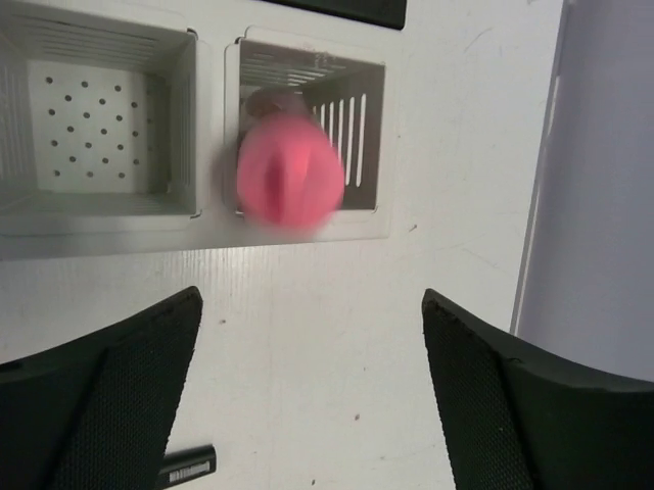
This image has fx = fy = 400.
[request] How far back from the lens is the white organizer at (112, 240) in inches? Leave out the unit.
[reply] 6.4
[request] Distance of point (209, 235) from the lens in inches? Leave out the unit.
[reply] 7.1
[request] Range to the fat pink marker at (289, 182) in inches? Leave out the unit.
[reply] 5.8
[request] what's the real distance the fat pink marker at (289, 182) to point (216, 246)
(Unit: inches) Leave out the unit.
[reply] 2.2
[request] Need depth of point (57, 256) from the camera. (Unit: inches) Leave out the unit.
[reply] 6.1
